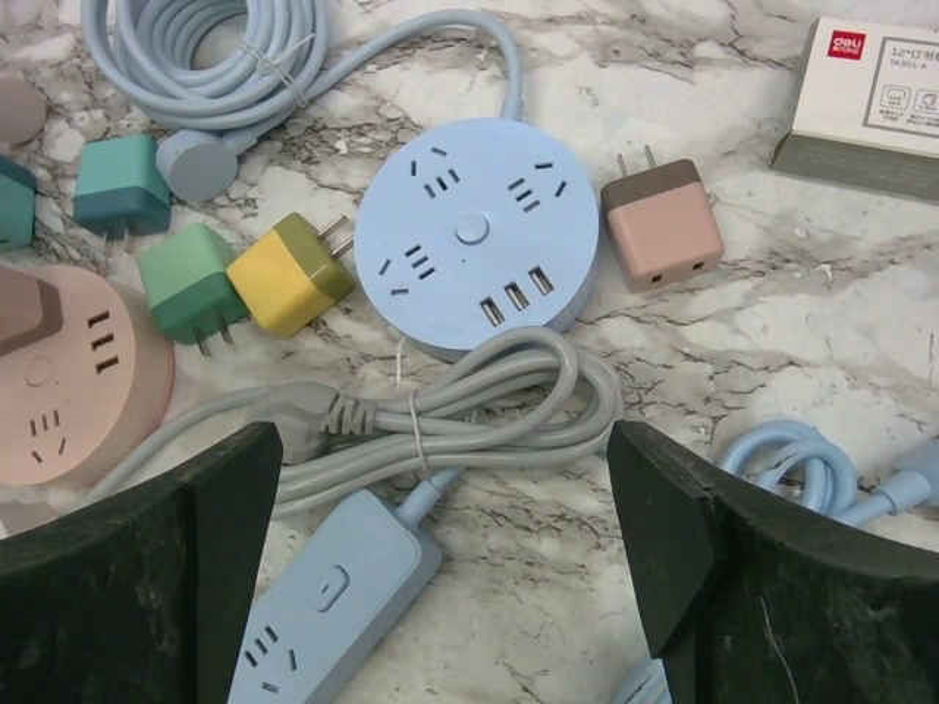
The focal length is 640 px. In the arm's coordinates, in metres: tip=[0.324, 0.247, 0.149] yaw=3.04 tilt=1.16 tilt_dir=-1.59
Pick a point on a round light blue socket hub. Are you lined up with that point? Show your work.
Round light blue socket hub: pixel (476, 233)
Going straight down, the gripper lands at: (516, 481)
Gap right in the image ≈ -0.010 m
Gap up in the image ≈ 0.101 m
Image right, in the arm's axes = (cos(yaw), sin(yaw)) = (cos(3.04), sin(3.04)) = (-0.995, 0.101)
Image up, in the arm's axes = (-sin(yaw), cos(yaw)) = (-0.101, -0.995)
Move = gap right * image right + gap up * image up = -0.010 * (-0.995, 0.101) + 0.101 * (-0.101, -0.995) = (0.000, -0.102) m
Goal = tip + move = (0.324, 0.247) + (0.000, -0.102) = (0.324, 0.145) m
Length of the move = sqrt(0.000^2 + (-0.102)^2) = 0.102 m
Lined up (within 0.02 m)? 0.102 >= 0.02, so no
